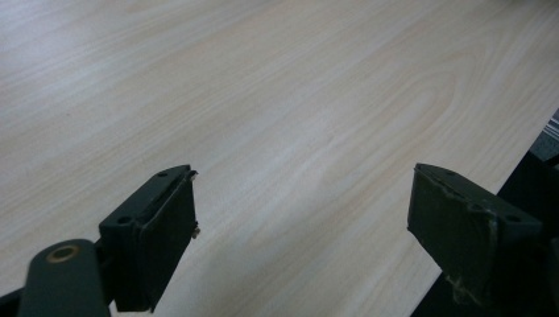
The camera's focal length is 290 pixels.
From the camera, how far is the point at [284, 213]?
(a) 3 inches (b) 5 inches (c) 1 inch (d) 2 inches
b
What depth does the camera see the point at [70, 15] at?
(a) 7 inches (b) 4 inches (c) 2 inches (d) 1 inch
a
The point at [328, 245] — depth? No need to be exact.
5 inches
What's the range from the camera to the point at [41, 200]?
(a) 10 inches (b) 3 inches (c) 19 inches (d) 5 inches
d
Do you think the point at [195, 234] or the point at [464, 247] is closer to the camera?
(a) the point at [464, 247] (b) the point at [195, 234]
a
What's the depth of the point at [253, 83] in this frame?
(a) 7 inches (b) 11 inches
a
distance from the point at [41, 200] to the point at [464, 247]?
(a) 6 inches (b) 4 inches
a
